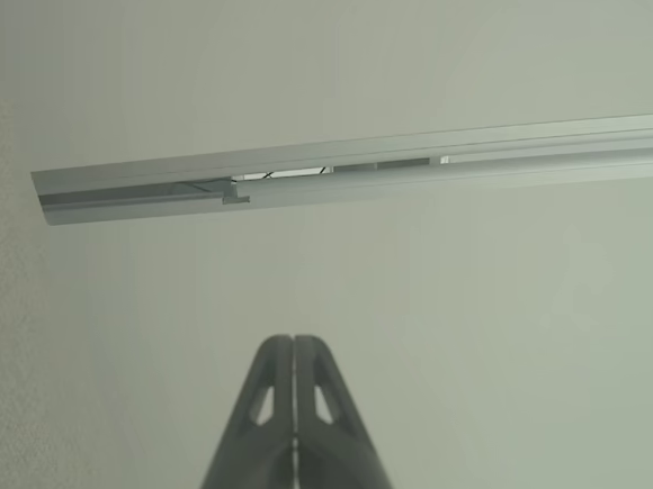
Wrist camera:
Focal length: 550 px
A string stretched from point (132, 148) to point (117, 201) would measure 2.9 inches.
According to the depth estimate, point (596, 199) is 28.5 inches from the camera.
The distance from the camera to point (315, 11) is 23.5 inches.
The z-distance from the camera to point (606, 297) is 31.0 inches.
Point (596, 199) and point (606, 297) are 6.0 inches apart.
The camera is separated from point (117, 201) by 26.5 inches.
